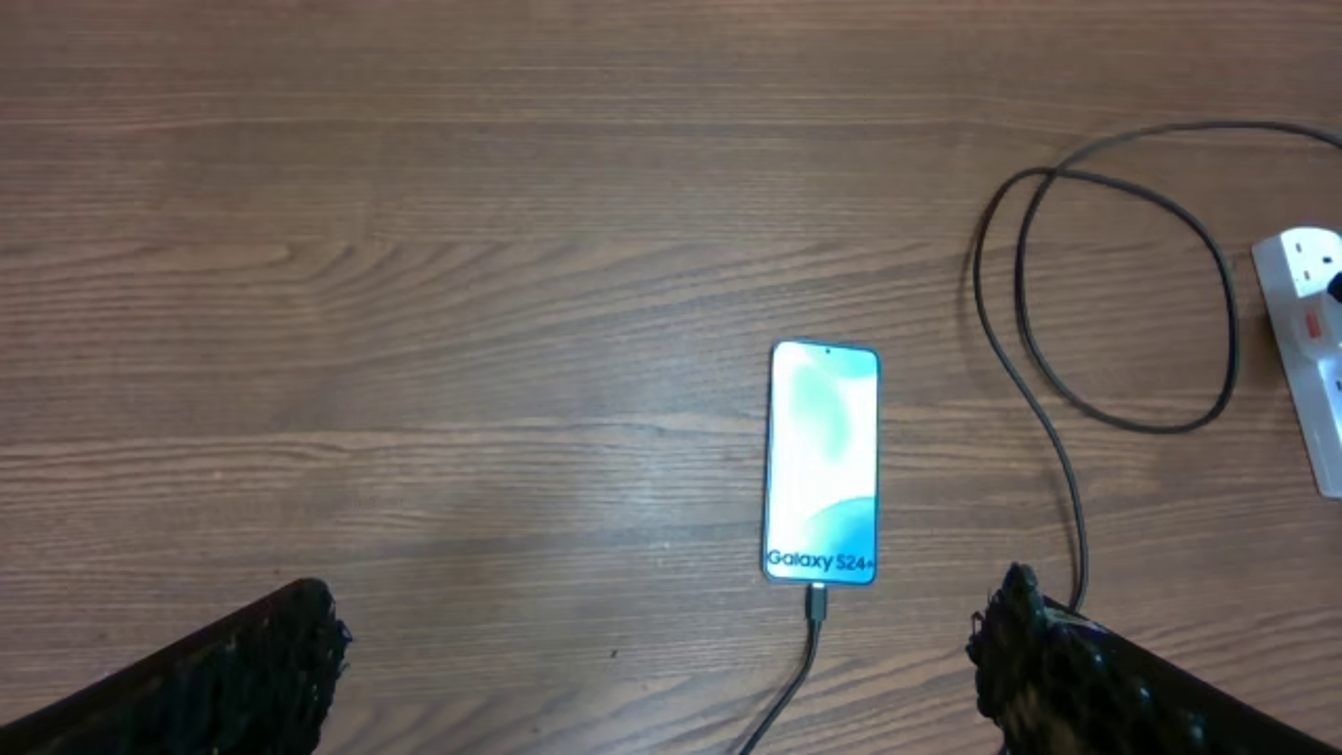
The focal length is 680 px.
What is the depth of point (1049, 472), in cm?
48.3
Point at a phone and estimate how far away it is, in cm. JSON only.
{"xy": [823, 485], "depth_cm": 44.9}
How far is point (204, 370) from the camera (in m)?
0.414
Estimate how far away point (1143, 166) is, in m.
0.551
